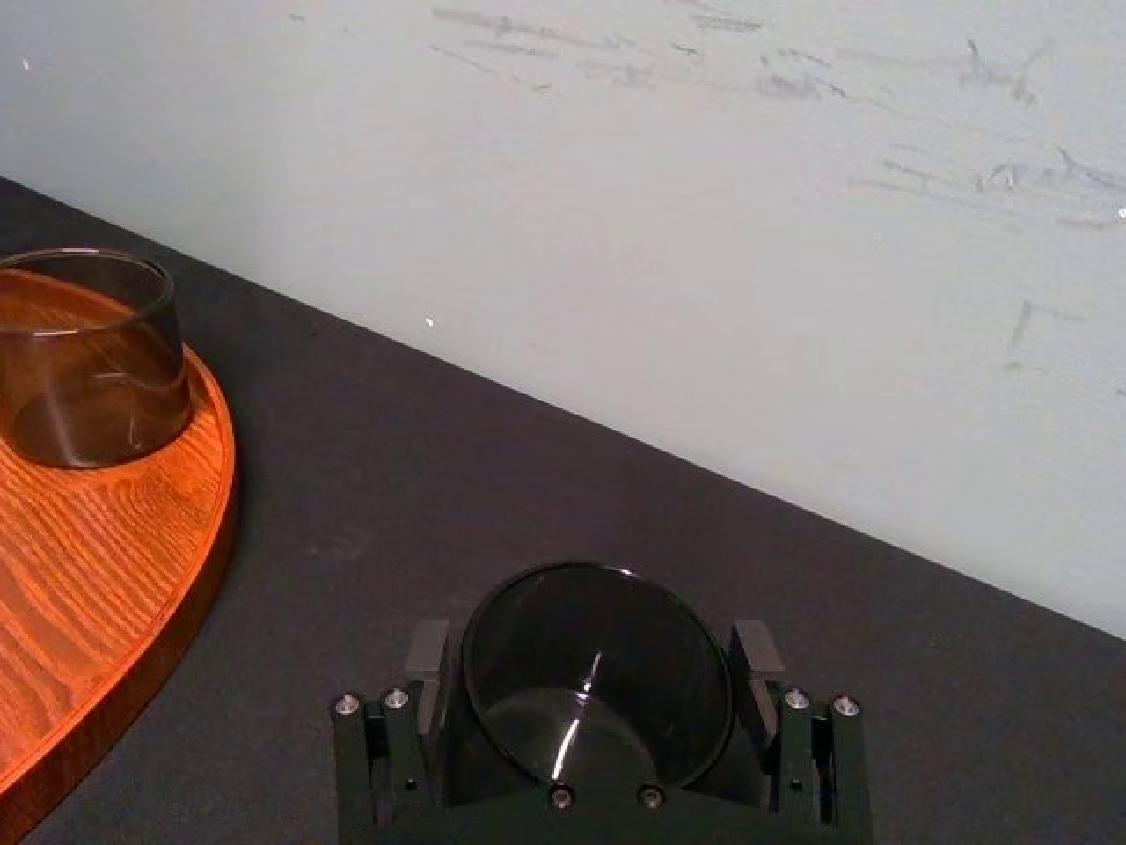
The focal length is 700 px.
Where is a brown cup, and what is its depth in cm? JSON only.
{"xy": [95, 395], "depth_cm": 24.5}
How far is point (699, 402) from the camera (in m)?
0.330
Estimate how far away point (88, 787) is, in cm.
17.6
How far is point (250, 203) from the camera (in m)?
0.390
